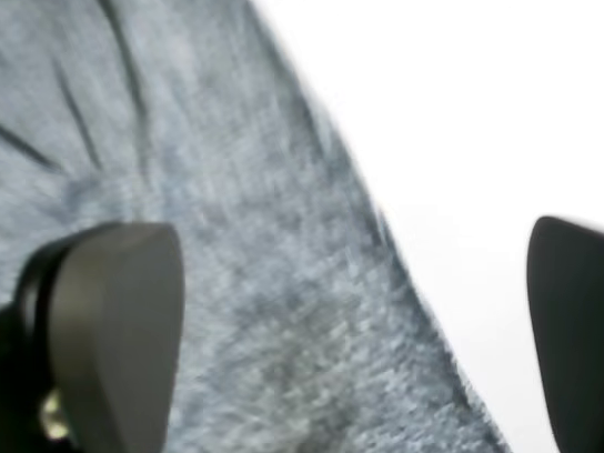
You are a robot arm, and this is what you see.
Camera distance of the surface at (438, 132)? (in mm) Roughly is fine. Answer in a sentence.
Answer:
The photo places the surface at (438, 132) at a depth of 188 mm.
From the camera, how far is the surface at (243, 61)? (in mm) Roughly is fine. Tell me briefly.
Answer:
The surface at (243, 61) sits 198 mm from the camera.
Let me know the depth of the surface at (277, 436). (in mm) Roughly is fine. Answer in a sentence.
Answer:
The distance between the lens and the surface at (277, 436) is 192 mm.
Tell me the distance between the camera and the surface at (457, 79). (in mm) Roughly is fine. Answer in a sentence.
Answer:
The distance from the camera to the surface at (457, 79) is 188 mm.
Using depth, how far is the surface at (277, 436) from the surface at (438, 132)? (in mm) Roughly is fine. Reply in plain English.
Answer:
Straight-line distance, the surface at (277, 436) to the surface at (438, 132): 109 mm.
depth of the surface at (333, 225)
(in mm) Roughly is fine. Answer in a sentence.
Answer:
In camera coordinates, the surface at (333, 225) has a depth of 192 mm.
